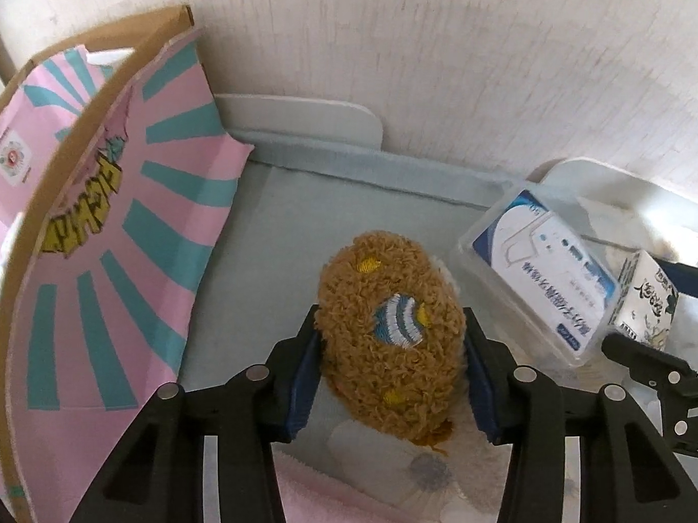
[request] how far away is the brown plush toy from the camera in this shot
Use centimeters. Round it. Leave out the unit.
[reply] 9
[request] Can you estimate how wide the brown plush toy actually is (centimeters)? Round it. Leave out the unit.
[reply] 5
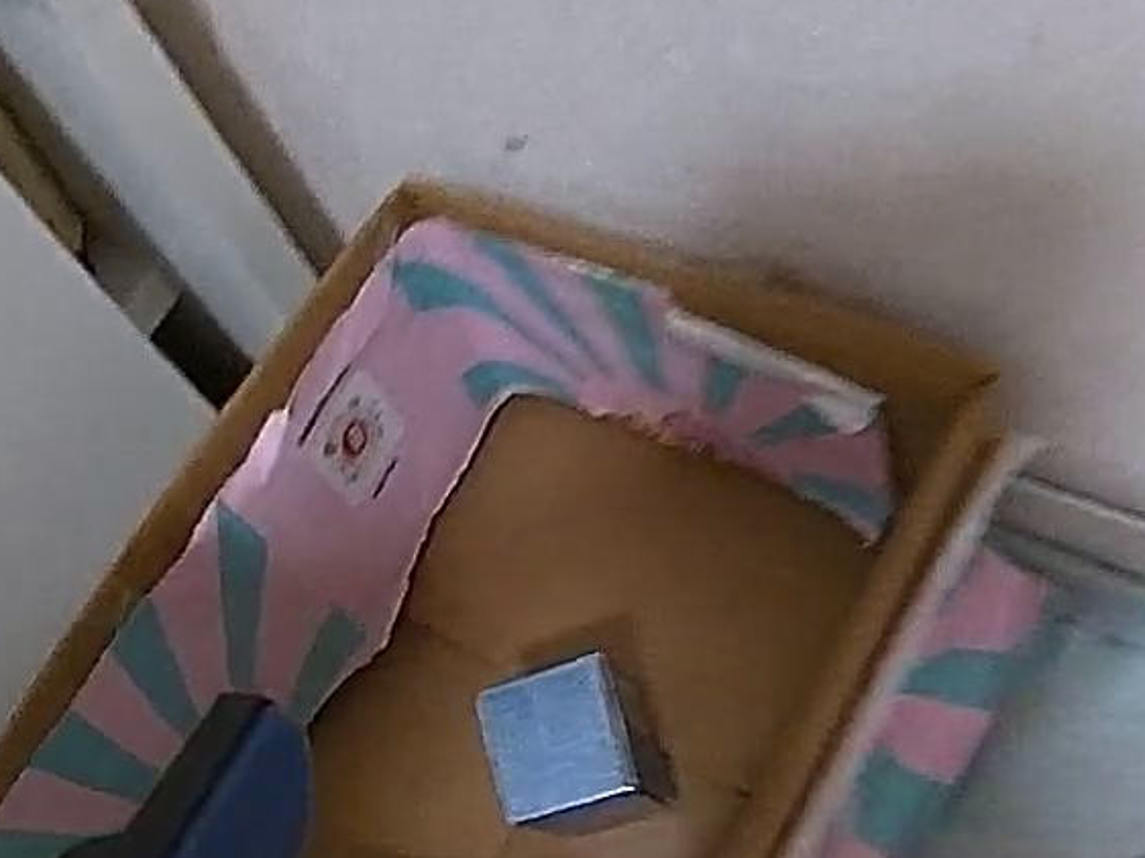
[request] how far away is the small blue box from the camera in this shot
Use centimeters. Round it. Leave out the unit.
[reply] 30
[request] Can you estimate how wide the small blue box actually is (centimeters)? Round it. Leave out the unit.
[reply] 4
